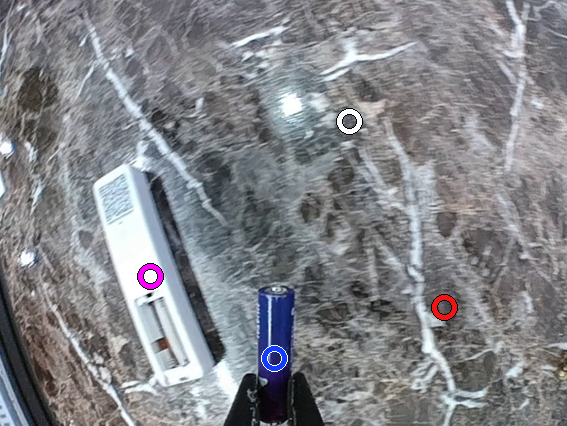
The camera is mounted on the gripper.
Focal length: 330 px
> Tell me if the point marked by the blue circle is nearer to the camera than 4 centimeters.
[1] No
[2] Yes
1
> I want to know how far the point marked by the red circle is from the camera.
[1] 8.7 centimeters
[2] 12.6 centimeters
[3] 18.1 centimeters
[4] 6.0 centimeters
3
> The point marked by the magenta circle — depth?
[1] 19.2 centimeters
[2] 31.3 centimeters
1
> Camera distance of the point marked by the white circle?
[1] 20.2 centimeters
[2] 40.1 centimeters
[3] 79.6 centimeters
1
